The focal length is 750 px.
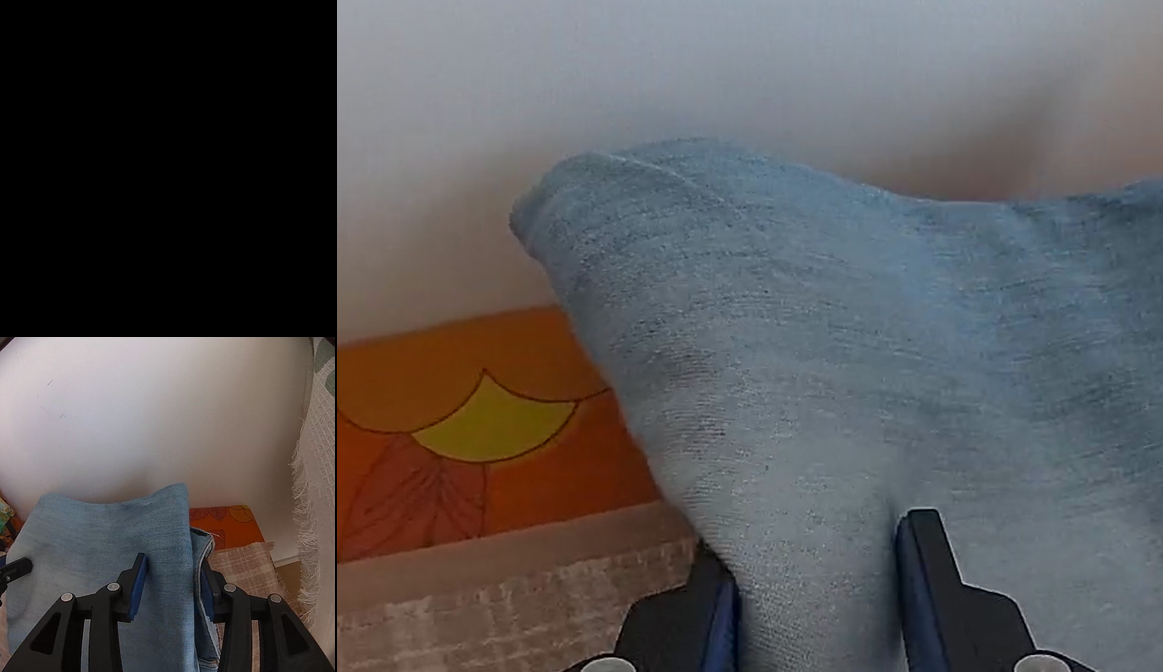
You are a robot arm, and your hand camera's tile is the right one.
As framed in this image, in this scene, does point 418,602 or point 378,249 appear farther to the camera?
point 378,249

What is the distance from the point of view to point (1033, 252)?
19.7 centimetres

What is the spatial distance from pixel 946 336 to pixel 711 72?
0.10 meters

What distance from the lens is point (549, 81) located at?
0.19 m

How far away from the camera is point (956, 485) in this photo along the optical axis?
147 millimetres

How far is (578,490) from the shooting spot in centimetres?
19.1

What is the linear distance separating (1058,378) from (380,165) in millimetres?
189

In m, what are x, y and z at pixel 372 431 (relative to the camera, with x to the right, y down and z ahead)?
(-0.110, 0.027, 0.196)

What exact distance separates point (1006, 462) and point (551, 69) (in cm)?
15.0

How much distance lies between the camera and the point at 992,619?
90 millimetres

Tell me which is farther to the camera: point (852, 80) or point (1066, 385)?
point (852, 80)

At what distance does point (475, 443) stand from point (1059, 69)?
0.22 m

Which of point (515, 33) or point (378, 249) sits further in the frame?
point (378, 249)

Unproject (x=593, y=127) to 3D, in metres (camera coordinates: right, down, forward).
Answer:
(-0.045, -0.058, 0.201)

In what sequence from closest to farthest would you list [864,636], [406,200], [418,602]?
[864,636], [418,602], [406,200]

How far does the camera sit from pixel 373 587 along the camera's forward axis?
16.5 centimetres

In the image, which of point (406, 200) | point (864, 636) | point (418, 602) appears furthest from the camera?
point (406, 200)

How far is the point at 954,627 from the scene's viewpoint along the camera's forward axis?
89 millimetres

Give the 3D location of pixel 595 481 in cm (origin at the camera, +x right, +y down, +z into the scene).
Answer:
(-4.1, 3.8, 19.4)

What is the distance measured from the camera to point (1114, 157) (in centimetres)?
27.3

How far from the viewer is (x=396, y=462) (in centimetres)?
19.1

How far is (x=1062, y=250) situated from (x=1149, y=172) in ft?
0.43
